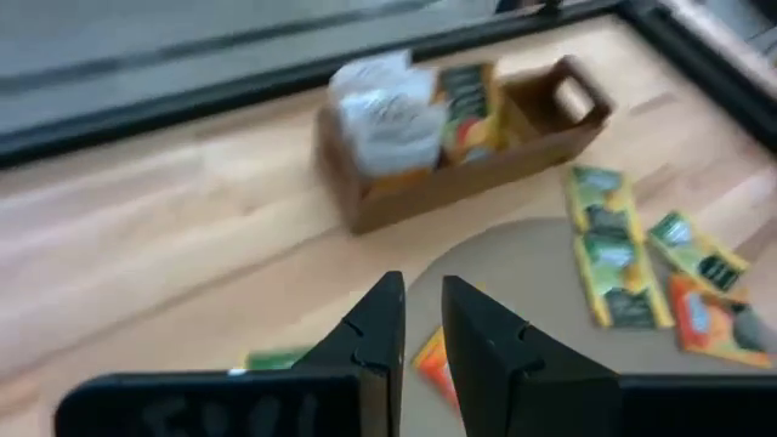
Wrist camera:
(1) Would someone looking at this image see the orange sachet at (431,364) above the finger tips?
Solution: no
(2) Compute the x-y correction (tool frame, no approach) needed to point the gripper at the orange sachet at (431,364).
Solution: right by 0.015 m, down by 0.121 m
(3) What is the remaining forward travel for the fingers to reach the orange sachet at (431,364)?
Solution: 0.114 m
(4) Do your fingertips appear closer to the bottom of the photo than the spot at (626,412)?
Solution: no
